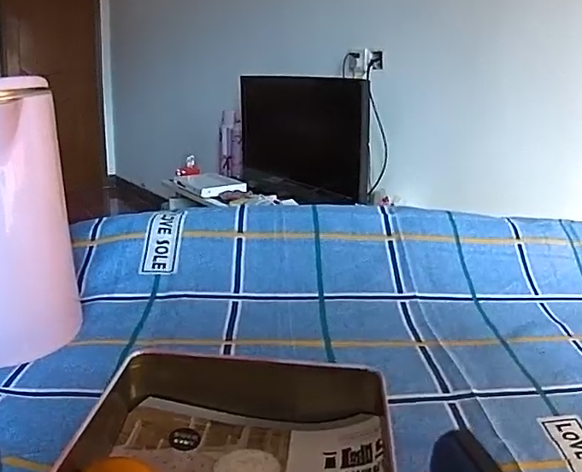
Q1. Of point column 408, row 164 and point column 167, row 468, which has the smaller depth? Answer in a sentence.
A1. That's point column 167, row 468.

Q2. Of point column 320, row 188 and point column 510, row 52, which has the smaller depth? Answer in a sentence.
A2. That's point column 510, row 52.

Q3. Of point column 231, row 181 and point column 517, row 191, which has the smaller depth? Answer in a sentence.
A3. That's point column 517, row 191.

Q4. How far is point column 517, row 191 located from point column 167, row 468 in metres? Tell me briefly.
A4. 1.47 m or so.

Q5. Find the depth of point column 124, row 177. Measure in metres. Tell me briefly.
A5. Close to 4.31 m.

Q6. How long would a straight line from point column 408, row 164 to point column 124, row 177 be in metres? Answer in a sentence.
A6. I'd say 3.10 m.

